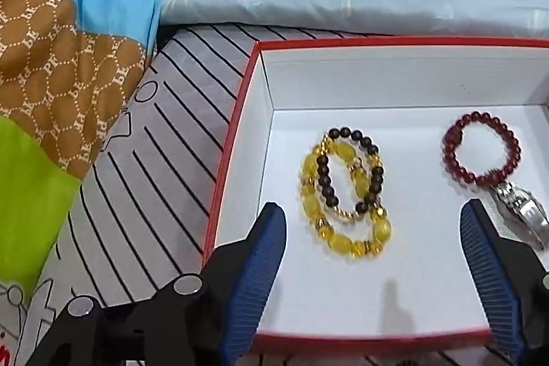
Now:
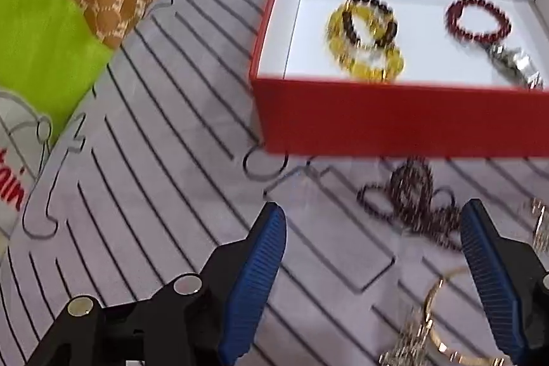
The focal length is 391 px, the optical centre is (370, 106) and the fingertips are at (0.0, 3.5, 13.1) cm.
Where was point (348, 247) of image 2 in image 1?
out of view
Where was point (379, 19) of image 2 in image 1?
[362, 163]
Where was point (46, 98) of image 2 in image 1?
[10, 264]
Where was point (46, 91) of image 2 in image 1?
[8, 255]
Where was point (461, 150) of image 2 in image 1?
[456, 340]
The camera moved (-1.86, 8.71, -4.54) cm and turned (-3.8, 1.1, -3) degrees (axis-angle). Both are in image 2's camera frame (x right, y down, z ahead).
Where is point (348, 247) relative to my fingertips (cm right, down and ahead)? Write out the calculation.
In image 1: out of view, so can't triangulate
Depth by eye ~ 19.1 cm
Right of the camera ~ -1.1 cm
Down from the camera ~ 7.2 cm
Offset = (right, down, depth) - fingertips = (-1.1, 7.2, 19.1) - (0.0, 3.5, 13.1) = (-1.1, 3.7, 6.0) cm
If I closed now, would that point be between the fingertips? no
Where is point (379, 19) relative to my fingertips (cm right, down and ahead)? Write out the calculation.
In image 1: (362, 163)
Lens distortion: small
With the camera's turn undone = (362, 163) rotated by (3.8, -1.1, 3) degrees = (352, 136)
Parallax in y = 136 - 19 = 117 px
Pixels from centre = 136 - 106 = 30 px
Depth = (focal length * move down - pixels from centre * move ahead) / parallax = (391 * 8.71 - 30 * (-4.54)) / 117 = (3405.61 - (-136.2)) / 117 = 3541.81 / 117 = 30.3 cm
Right of the camera = (x - centre x) * depth / focal length = (379 - 370) * 30.3 / 391 = 0.7 cm
Down from the camera = (y - centre y) * depth / focal length = (19 - 106) * 30.3 / 391 = -6.7 cm
Offset = (right, down, depth) - fingertips = (0.7, -6.7, 30.3) - (0.0, 3.5, 13.1) = (0.7, -10.2, 17.2) cm
If I closed now, would that point be between the fingertips? no
